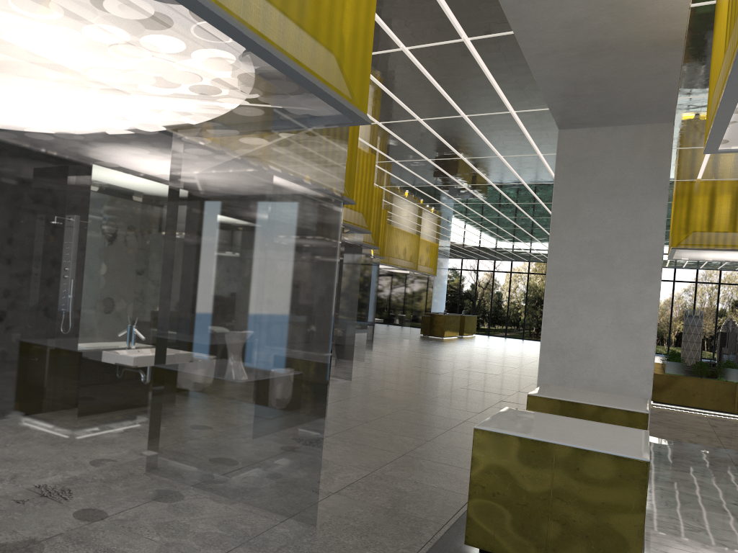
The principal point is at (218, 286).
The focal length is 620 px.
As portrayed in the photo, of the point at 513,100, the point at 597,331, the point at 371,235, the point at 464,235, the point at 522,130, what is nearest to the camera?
the point at 597,331

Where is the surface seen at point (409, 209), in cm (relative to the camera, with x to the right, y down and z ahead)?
(770, -310, 2485)

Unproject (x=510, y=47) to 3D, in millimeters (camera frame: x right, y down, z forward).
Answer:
(4124, -3364, 8688)

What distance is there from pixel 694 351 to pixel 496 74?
43.3 feet

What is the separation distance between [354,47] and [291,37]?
1190 mm

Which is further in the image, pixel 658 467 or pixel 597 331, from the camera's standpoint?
pixel 597 331

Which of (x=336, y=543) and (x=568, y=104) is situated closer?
(x=336, y=543)

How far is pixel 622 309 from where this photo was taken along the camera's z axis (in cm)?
994

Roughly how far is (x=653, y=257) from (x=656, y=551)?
554cm

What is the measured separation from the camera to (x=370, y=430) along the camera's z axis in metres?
10.2

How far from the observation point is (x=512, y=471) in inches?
207

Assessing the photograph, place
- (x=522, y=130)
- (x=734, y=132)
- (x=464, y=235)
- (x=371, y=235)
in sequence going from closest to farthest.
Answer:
1. (x=734, y=132)
2. (x=522, y=130)
3. (x=371, y=235)
4. (x=464, y=235)

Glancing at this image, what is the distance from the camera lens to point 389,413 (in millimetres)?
11882

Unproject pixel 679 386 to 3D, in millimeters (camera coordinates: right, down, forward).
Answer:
(11968, 2619, 16026)

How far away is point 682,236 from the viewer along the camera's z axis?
624 inches

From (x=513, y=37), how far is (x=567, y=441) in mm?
5770

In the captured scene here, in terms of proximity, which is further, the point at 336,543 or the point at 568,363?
the point at 568,363

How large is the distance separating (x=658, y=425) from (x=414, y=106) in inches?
343

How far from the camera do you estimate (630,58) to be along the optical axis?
7435 mm

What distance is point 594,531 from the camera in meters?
4.91

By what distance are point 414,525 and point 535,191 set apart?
52.2 feet

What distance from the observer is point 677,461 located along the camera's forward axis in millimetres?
9909

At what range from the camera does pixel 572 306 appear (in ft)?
33.9
